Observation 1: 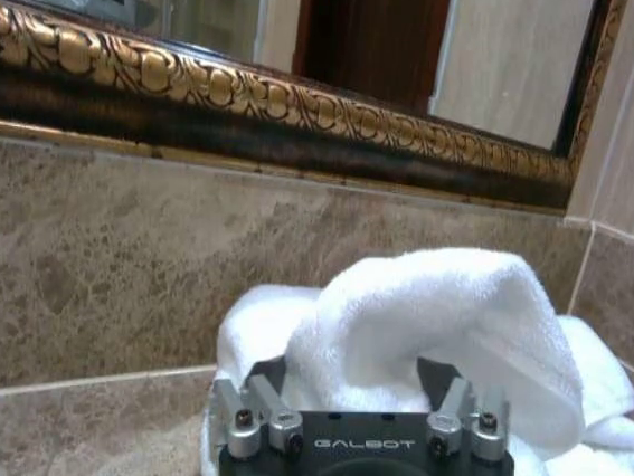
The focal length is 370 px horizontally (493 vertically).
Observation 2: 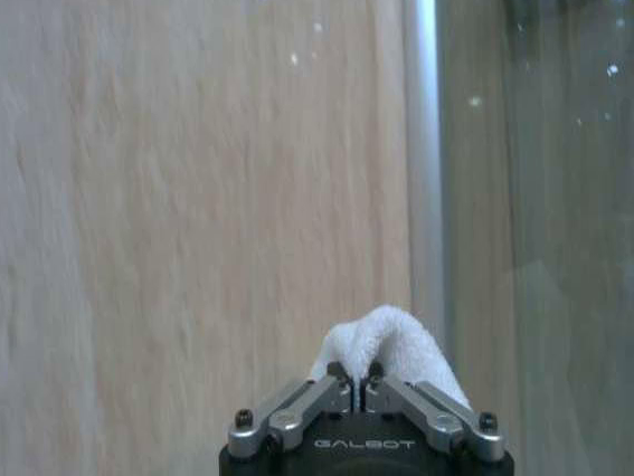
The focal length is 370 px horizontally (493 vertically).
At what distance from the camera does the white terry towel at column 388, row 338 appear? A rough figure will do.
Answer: 17 cm
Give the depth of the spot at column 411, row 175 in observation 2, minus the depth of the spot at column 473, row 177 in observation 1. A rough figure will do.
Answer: 7 cm
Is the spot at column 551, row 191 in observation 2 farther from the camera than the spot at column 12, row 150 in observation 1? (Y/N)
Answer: Y
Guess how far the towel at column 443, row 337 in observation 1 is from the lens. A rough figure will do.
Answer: 17 cm
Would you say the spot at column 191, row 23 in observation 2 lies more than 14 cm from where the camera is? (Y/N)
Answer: Y
